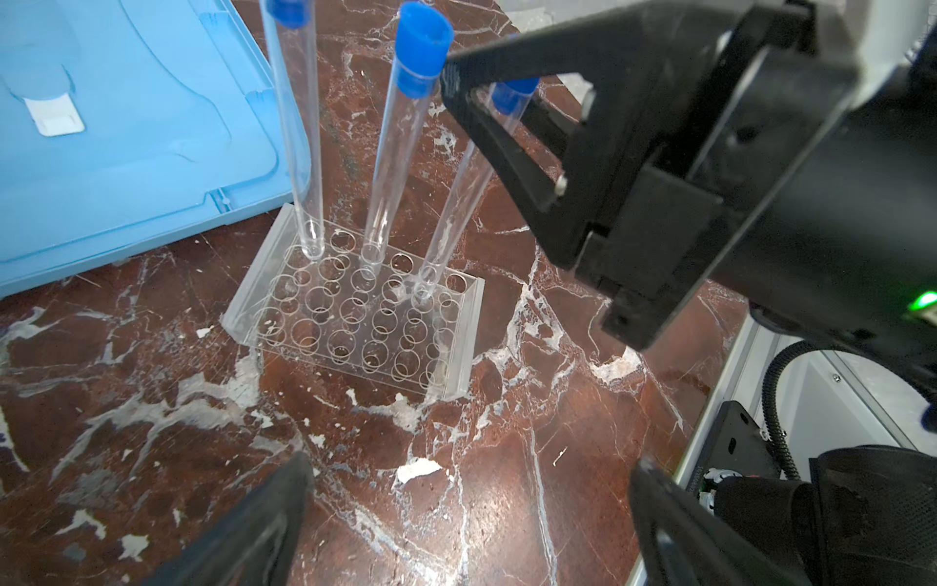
To place a caption next to the tube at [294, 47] inside the gap between the tube and the gripper, should it sit to the right or left of the tube?
Answer:
right
Seen from the wrist camera, if the gripper carried a box over to the tube, which way would the gripper move, left or right?
Answer:
left
